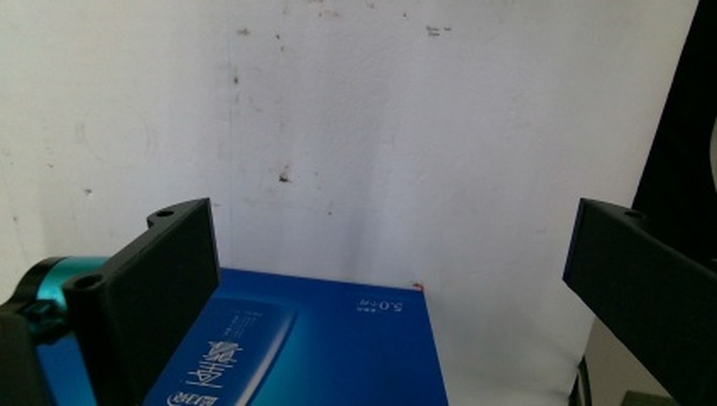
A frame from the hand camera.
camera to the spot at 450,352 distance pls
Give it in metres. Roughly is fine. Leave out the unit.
0.31
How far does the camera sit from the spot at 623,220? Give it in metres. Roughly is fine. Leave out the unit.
0.08
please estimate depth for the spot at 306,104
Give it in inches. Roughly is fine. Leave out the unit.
10
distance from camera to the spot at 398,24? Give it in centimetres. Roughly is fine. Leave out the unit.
24
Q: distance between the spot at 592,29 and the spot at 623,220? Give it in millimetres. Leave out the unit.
216
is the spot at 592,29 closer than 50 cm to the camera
yes
